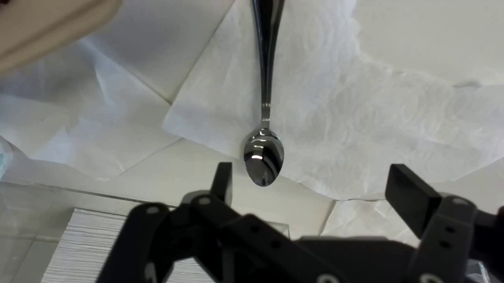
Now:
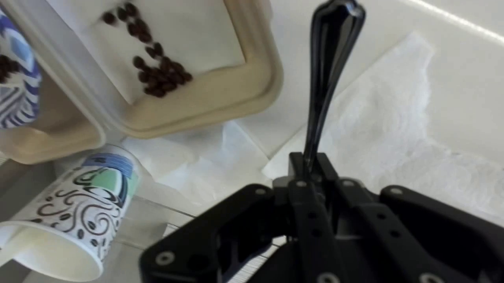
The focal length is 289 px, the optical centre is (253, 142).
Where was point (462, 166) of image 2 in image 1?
[406, 88]
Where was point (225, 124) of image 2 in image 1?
[95, 63]
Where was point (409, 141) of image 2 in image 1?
[340, 61]
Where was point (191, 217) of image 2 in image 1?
[100, 196]
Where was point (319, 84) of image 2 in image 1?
moved
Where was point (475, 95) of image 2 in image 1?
out of view
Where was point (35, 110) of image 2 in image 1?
out of view
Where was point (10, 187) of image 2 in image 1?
out of view
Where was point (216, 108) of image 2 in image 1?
[46, 29]
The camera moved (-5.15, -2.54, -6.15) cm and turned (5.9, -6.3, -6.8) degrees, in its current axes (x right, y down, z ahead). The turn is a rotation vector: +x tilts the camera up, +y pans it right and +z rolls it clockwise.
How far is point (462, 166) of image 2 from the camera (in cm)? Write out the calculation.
Same point in image 1: (406, 88)
Lens distortion: small
With the camera's turn undone = (406, 88) rotated by (-5.9, 6.3, 6.8) degrees = (451, 137)
Disparity in y = 137 - 166 = -29 px
Pixels from centre = 137 - 142 = -5 px
Depth = (focal length * move down - pixels from centre * move ahead) / disparity = (289 * (-2.54) - (-5) * (-6.15)) / (-29) = (-734.06 - 30.75) / (-29) = -764.81 / (-29) = 26.4 cm
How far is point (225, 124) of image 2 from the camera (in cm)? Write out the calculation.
Same point in image 1: (95, 63)
Lens distortion: small
With the camera's turn undone = (95, 63) rotated by (-5.9, 6.3, 6.8) degrees = (145, 82)
Disparity in x = 145 - 225 = -80 px
Pixels from centre = 145 - 253 = -108 px
Depth = (focal length * move right - pixels from centre * move ahead) / disparity = (289 * (-5.15) - (-108) * (-6.15)) / (-80) = (-1488.35 - 664.2) / (-80) = -2152.55 / (-80) = 26.9 cm
